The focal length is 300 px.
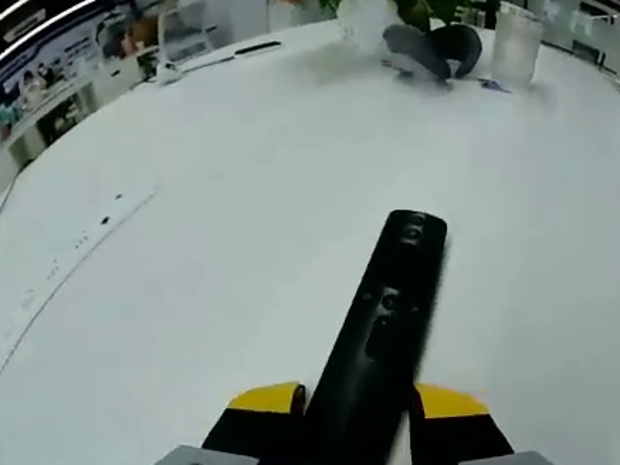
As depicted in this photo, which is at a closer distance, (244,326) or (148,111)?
(244,326)

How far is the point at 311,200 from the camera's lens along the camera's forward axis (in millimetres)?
218

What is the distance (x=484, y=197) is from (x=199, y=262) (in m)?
0.212

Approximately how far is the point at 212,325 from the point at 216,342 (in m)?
0.011

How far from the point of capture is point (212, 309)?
0.167m

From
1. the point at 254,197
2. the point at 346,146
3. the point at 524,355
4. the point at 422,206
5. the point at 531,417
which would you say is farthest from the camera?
the point at 346,146

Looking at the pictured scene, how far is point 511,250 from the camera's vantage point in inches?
6.48

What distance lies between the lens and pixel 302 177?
23.7 cm

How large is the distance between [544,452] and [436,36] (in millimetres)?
535

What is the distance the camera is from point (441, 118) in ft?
0.946

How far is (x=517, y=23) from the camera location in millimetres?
295

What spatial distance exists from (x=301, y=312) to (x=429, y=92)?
0.328 metres

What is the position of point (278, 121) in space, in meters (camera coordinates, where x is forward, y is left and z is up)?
(0.312, 0.037, 0.120)

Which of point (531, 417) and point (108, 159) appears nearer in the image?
point (531, 417)

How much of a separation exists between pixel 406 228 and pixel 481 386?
97mm

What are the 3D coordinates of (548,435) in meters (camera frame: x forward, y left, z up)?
(0.086, -0.111, -0.103)

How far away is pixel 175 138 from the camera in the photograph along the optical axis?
1.062 feet

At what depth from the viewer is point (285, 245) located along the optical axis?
0.192 metres

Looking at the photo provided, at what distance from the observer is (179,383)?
0.451 ft

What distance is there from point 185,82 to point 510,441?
0.651 metres

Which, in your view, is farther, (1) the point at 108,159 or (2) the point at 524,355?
(1) the point at 108,159

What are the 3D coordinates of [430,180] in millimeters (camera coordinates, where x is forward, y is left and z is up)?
(218, -93, 41)

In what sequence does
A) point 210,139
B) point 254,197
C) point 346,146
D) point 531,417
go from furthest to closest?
point 210,139
point 346,146
point 254,197
point 531,417
